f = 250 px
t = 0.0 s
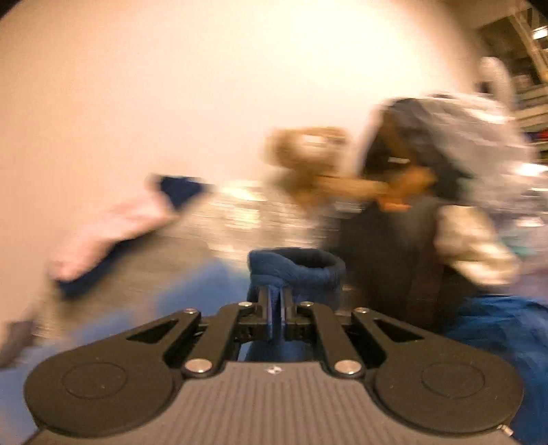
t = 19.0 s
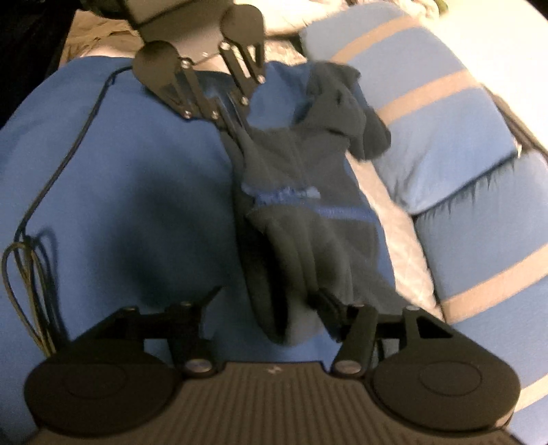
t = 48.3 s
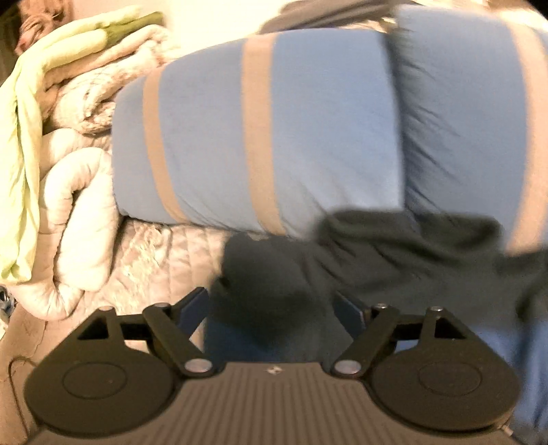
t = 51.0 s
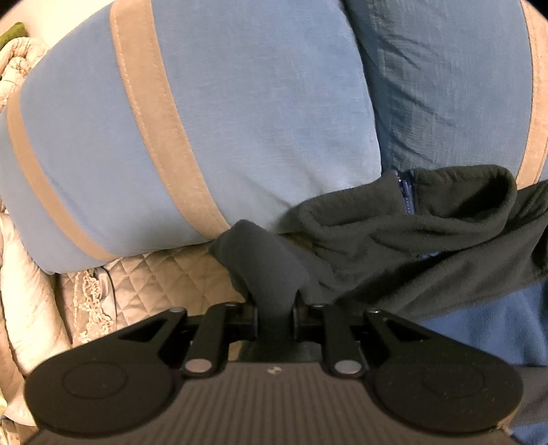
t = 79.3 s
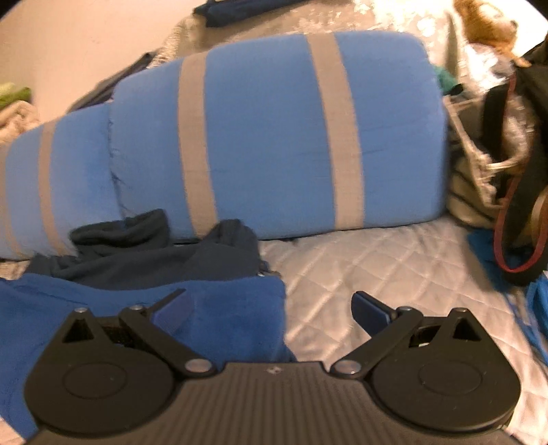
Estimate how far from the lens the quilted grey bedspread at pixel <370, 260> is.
~13.0 in
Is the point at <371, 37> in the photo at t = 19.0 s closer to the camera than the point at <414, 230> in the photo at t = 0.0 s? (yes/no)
no
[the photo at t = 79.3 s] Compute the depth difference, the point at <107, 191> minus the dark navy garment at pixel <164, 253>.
~2.7 in
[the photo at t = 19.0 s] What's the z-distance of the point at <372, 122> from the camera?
~13.8 in
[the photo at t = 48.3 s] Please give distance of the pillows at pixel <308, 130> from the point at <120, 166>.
~15.9 in
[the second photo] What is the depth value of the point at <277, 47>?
~20.3 in
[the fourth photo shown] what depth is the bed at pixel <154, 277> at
~13.9 in
